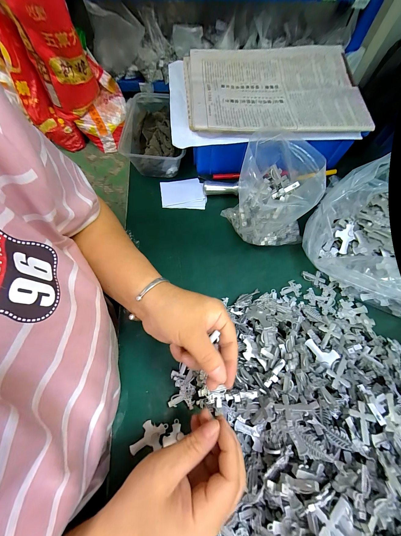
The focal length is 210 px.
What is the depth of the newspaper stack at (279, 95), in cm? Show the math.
Endpoints: (186, 90), (359, 89)
True size ≈ 28.0 cm
Size in the image = sqrt((359 - 186)^2 + (90 - 89)^2) = 173 px
Depth = focal length * true size / size in the image = 210 * 28.0 / 173 = 34.0 cm
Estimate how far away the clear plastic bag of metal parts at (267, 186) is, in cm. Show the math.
Endpoints: (273, 138), (273, 246)
True size ≈ 15.5 cm
Size in the image = 246 - 138 = 108 px
Depth = focal length * true size / size in the image = 210 * 15.5 / 108 = 30.1 cm
